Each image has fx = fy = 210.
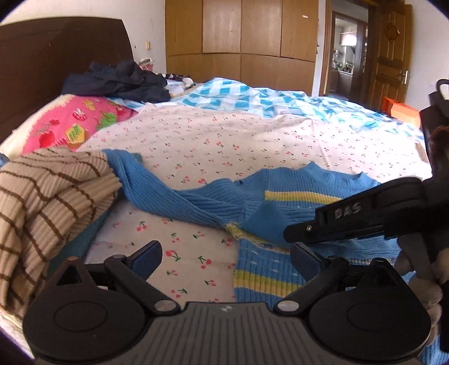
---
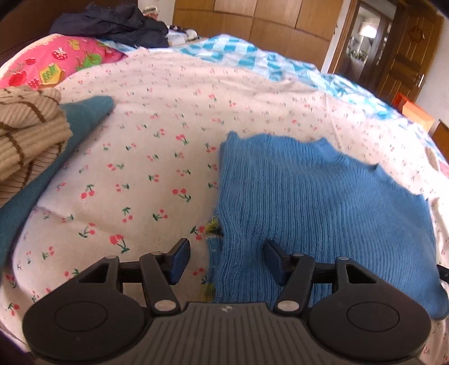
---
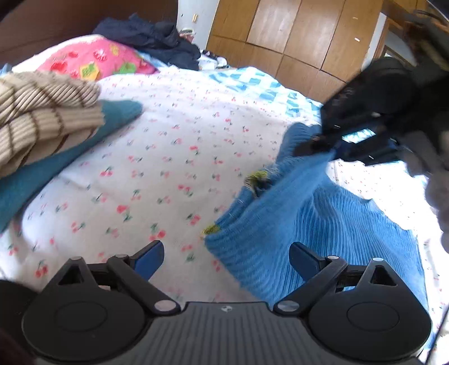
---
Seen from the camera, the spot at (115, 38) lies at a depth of 463 mm.
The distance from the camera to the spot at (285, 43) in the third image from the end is 1730 mm.
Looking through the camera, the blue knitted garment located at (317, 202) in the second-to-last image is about 179 mm away.
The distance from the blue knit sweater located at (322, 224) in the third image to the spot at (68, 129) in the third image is 284 mm.
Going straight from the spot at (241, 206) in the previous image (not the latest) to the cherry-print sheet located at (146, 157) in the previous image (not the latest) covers 118 mm.
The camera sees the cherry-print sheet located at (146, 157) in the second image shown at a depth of 210 mm.
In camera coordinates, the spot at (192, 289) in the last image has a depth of 142 mm.
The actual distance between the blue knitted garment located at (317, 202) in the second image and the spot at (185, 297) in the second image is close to 137 mm.
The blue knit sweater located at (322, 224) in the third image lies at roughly 210 mm from the camera.
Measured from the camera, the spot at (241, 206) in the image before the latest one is 167 mm away.
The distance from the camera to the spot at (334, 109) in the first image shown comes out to 826 mm.
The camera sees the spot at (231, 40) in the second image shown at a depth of 876 mm.
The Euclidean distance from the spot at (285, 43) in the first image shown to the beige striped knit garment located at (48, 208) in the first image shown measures 2387 mm.
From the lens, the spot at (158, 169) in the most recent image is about 234 mm away.
